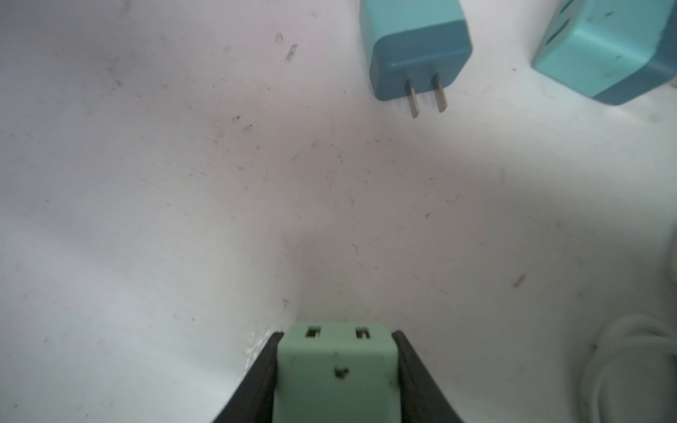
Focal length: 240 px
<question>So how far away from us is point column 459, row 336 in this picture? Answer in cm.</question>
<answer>11.1</answer>
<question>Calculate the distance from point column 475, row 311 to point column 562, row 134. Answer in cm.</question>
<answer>9.5</answer>
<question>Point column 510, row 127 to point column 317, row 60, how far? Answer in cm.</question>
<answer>10.5</answer>
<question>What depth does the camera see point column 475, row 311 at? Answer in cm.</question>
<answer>11.2</answer>
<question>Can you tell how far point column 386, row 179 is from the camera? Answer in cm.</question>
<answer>12.0</answer>
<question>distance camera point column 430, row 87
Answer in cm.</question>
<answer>11.9</answer>
